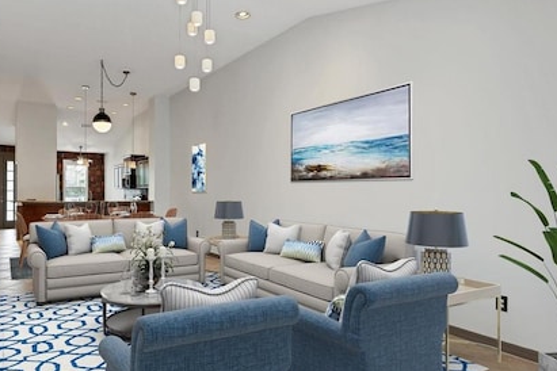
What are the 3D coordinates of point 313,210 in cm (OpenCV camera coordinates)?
(41, 32, 565)

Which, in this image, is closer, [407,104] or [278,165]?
[407,104]

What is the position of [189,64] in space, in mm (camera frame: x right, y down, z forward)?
(-1472, -1966, 7191)

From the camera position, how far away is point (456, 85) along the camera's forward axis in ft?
13.9

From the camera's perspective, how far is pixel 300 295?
430 centimetres

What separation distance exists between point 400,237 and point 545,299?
1.16 metres

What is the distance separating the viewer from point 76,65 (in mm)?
6884

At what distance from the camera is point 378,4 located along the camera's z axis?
16.0 ft

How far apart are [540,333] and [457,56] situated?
2.39 meters

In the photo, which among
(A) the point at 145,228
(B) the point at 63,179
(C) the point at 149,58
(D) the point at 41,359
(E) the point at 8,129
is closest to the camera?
(D) the point at 41,359

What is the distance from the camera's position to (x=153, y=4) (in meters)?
4.87

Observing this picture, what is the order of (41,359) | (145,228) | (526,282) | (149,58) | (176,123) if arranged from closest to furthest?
(41,359), (526,282), (145,228), (149,58), (176,123)

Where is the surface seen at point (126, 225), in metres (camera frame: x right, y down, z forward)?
(-2.06, 0.54, 5.82)

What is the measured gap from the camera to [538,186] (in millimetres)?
3741

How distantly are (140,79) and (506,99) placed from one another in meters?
6.01

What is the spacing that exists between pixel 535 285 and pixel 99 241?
4.47 m

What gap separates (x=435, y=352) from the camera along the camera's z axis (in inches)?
102

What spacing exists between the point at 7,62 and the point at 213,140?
3513 millimetres

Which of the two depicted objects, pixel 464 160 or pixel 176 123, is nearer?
pixel 464 160

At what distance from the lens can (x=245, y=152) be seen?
6.93 meters

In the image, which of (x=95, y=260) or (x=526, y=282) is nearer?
(x=526, y=282)

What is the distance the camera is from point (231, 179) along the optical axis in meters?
7.27

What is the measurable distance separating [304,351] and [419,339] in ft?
2.07
